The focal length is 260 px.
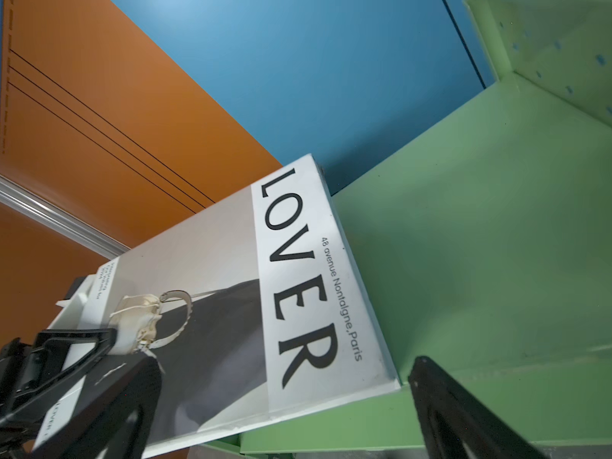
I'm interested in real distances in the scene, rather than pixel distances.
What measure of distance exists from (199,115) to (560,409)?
22.35 inches

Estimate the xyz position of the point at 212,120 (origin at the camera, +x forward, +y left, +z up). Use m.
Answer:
(0.466, 0.176, 0.192)

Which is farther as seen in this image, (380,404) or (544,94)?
(380,404)

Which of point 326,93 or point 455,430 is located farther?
point 326,93

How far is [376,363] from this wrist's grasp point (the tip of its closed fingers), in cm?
5.7

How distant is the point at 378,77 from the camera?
1.323ft

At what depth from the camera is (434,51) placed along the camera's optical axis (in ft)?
1.234

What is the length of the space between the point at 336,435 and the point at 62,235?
858mm

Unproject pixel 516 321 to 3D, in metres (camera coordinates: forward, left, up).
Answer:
(0.136, -0.102, -0.042)

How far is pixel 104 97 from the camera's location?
0.446 m

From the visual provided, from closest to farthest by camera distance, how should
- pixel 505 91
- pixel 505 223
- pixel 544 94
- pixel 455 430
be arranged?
1. pixel 455 430
2. pixel 505 223
3. pixel 544 94
4. pixel 505 91

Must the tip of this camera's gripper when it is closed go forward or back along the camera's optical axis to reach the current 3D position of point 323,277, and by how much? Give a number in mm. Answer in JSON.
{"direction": "forward", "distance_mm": 72}

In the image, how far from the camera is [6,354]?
20.0 centimetres

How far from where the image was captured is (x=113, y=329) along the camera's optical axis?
8.50 inches

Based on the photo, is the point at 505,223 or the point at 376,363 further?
the point at 505,223

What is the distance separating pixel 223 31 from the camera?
36.7cm

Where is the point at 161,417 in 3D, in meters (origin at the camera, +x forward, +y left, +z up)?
(0.163, 0.095, -0.115)

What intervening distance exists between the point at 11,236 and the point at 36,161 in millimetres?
209

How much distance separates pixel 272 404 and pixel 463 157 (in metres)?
0.213

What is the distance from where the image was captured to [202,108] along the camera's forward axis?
0.452 metres

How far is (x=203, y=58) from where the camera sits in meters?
0.392

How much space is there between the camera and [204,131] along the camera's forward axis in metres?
0.482

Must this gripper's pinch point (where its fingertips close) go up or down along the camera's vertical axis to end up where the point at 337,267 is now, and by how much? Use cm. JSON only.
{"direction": "up", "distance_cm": 2.6}

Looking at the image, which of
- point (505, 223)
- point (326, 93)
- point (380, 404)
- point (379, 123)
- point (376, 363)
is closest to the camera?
point (376, 363)

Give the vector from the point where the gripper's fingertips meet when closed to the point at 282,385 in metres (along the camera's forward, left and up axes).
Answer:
(0.048, 0.006, -0.032)

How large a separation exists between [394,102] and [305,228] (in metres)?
0.333

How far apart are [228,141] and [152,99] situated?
0.493 feet
